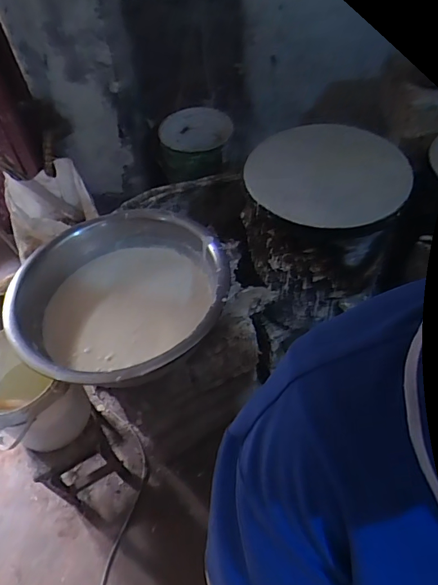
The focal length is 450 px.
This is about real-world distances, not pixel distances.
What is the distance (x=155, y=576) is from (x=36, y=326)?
854 mm

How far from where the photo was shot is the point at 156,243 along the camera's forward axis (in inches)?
49.43

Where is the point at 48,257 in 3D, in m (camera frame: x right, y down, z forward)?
(-0.431, -0.089, 1.127)

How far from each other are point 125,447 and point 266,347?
0.62 meters

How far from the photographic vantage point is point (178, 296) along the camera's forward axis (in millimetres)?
1172

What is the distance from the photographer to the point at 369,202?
101.8 centimetres

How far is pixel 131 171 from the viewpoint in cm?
222.2

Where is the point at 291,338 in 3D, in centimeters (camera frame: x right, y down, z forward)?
(22.9, 14.7, 141.4)

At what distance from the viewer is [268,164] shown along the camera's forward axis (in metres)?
1.09

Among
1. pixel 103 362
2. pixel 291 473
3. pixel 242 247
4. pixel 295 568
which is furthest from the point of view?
pixel 242 247

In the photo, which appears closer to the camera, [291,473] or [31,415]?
[291,473]

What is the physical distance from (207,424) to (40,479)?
549 mm

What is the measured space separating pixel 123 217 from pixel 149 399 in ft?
1.60

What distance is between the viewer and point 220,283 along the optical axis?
1.01 meters

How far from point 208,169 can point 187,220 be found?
81.4 cm

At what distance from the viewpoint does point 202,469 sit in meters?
1.53

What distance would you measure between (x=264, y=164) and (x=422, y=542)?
98.1 centimetres

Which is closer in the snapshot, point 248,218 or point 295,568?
point 295,568

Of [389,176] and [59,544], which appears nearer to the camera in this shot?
[389,176]

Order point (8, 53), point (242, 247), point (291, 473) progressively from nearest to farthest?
point (291, 473) < point (242, 247) < point (8, 53)

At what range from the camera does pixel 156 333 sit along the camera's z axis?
1.09m

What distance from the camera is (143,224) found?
1218 millimetres

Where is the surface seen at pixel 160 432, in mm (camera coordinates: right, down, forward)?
(-182, 432, 1378)
